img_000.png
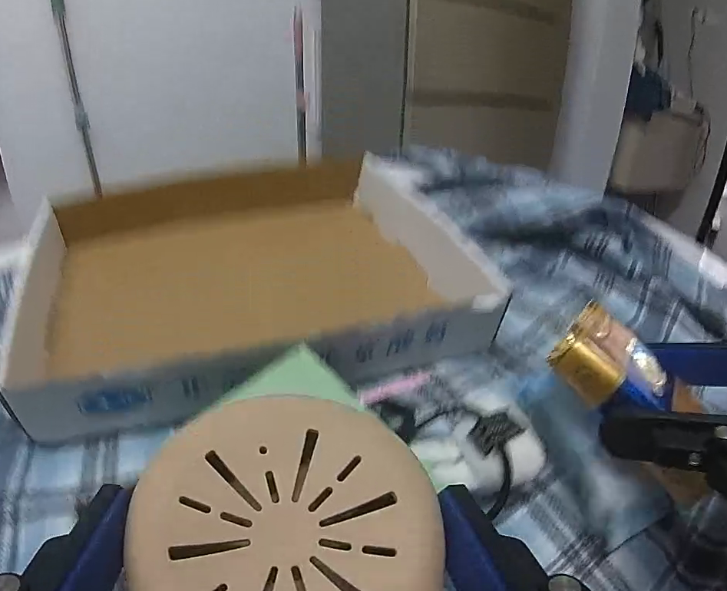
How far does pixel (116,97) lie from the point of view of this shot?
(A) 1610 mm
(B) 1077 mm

(B) 1077 mm

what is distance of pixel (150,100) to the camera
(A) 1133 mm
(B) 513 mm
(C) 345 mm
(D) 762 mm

(A) 1133 mm

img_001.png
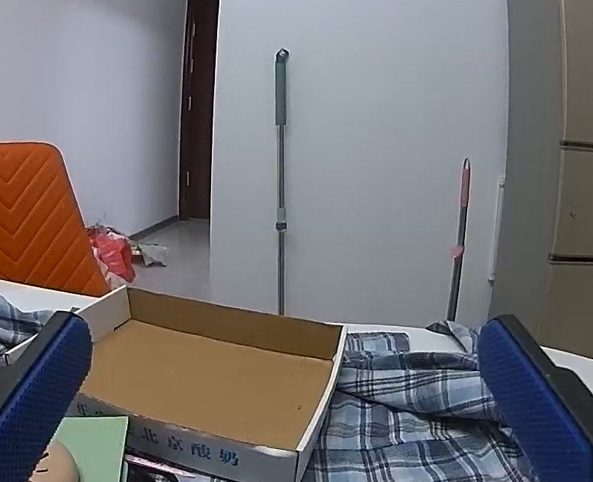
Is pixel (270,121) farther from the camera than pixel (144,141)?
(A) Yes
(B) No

(B) No

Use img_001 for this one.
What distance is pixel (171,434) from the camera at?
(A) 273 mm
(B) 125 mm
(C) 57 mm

(A) 273 mm

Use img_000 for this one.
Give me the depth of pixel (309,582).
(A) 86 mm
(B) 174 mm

(A) 86 mm

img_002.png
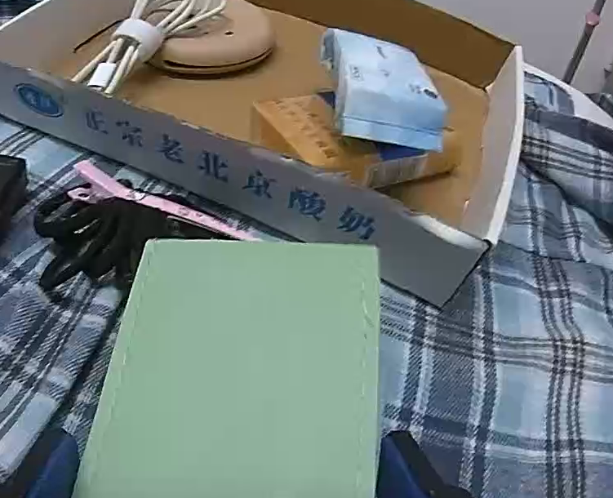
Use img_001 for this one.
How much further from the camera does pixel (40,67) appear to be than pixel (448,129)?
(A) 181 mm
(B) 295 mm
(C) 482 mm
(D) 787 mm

(D) 787 mm

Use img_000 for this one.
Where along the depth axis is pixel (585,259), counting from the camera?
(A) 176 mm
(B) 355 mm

(B) 355 mm

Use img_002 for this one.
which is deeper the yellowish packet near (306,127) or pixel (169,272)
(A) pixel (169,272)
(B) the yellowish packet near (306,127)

(B) the yellowish packet near (306,127)

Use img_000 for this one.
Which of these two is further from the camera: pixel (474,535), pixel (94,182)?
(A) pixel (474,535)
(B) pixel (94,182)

(B) pixel (94,182)

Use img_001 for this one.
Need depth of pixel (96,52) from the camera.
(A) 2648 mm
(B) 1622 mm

(A) 2648 mm

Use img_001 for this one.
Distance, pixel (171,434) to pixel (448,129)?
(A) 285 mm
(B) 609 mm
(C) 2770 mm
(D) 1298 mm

(D) 1298 mm

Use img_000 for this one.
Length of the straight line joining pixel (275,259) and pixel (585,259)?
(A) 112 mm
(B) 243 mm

(B) 243 mm

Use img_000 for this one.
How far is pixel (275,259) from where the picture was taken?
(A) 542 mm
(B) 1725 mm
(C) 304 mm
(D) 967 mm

(C) 304 mm

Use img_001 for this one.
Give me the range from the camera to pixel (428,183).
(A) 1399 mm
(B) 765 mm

(A) 1399 mm

